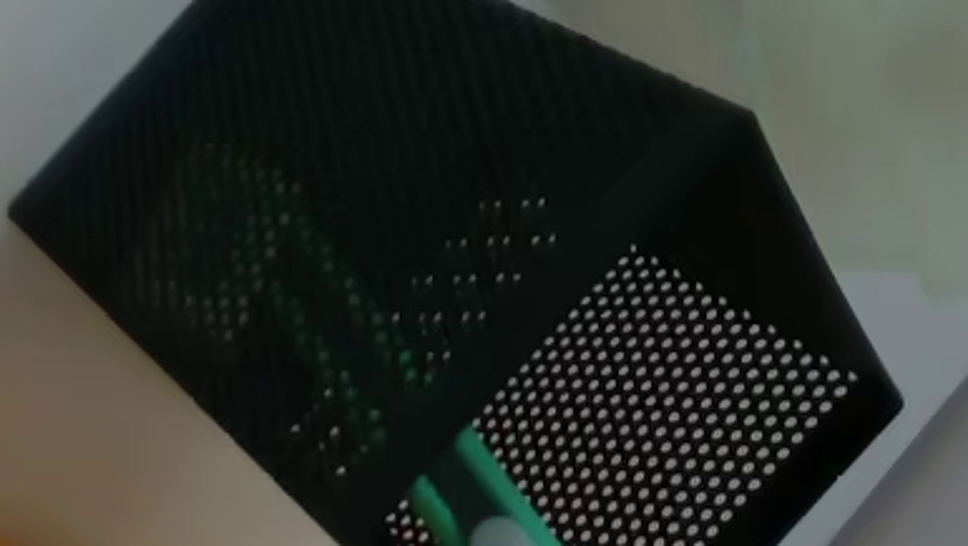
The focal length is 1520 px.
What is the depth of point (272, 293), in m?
0.210
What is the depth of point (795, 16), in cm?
32.5
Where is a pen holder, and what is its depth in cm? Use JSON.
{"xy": [378, 338], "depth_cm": 19.3}
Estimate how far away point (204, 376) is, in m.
0.210
